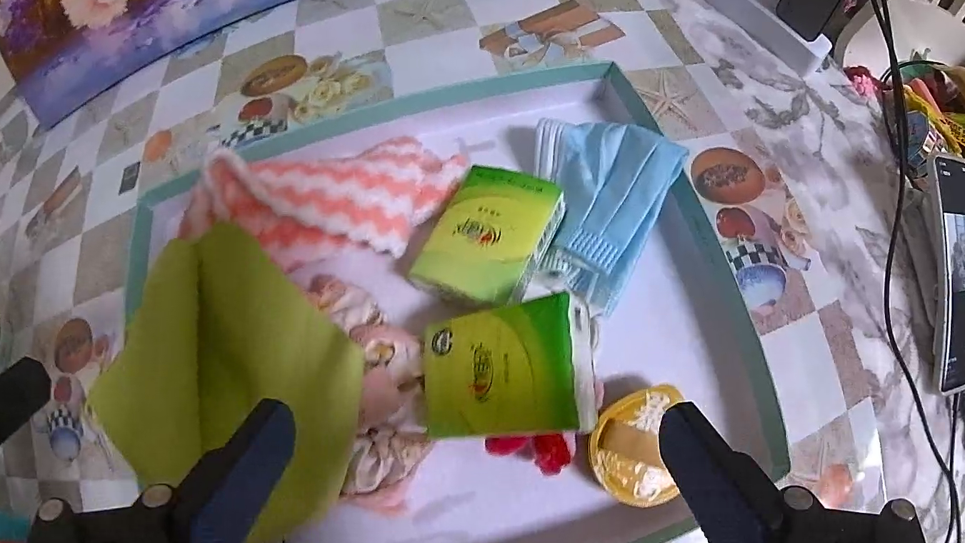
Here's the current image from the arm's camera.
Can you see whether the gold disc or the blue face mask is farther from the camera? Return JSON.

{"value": "blue face mask"}

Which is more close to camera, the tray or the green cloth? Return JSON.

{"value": "green cloth"}

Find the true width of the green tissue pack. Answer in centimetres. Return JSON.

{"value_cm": 4.8}

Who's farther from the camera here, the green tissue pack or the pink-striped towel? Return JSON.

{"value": "pink-striped towel"}

